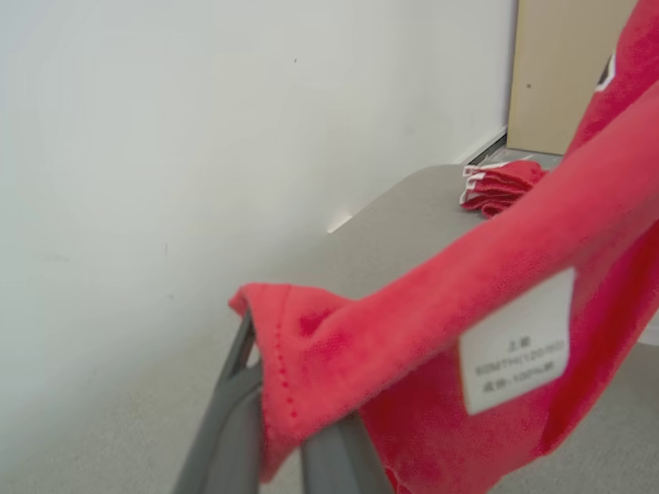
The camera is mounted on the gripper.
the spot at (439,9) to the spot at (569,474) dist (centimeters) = 88.4
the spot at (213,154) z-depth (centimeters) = 68.9
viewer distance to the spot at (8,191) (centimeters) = 50.9
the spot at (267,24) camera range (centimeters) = 67.2
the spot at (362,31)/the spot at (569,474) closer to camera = spot at (569,474)
